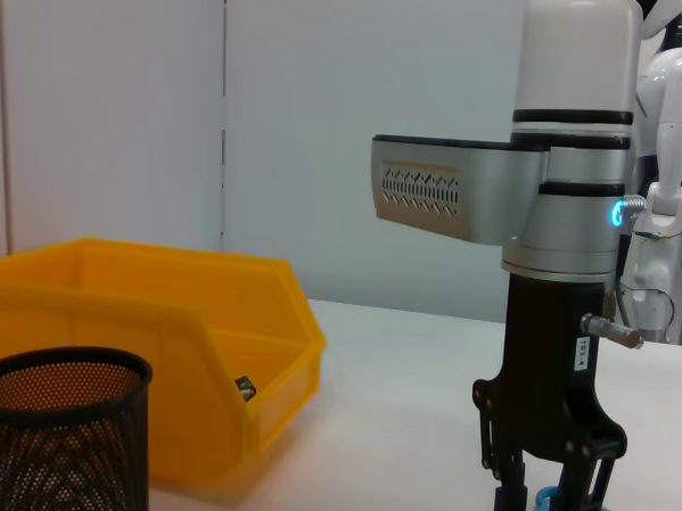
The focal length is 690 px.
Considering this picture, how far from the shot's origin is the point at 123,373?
1.210 ft

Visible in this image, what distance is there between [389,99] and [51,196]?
0.43 meters

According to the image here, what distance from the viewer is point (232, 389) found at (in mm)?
400

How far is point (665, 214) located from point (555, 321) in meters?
1.63

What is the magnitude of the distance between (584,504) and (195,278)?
320 mm

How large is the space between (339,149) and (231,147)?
0.472 ft

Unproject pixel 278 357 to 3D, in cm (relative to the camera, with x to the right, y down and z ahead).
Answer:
(-4.7, 7.8, 52.5)

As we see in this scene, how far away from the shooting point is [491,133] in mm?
835

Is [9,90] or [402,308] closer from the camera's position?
[9,90]

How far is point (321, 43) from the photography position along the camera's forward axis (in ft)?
2.80

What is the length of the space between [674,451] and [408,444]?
0.20 m

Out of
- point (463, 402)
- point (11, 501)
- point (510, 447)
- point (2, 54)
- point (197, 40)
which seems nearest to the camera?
point (11, 501)

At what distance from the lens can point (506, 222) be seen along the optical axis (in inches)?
12.60

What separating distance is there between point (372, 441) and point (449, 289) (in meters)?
0.40

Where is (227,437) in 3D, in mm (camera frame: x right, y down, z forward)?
(-67, 108, 410)

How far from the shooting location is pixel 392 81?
84.4cm

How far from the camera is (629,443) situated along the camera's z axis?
524mm

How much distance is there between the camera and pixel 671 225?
5.730ft

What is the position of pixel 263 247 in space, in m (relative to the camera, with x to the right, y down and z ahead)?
(-0.103, -0.011, 0.918)

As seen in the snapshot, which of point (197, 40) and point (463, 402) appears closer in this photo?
point (463, 402)

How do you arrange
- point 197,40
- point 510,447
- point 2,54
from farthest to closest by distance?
1. point 197,40
2. point 2,54
3. point 510,447

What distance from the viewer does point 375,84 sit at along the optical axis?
849 mm

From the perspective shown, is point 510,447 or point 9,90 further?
point 9,90
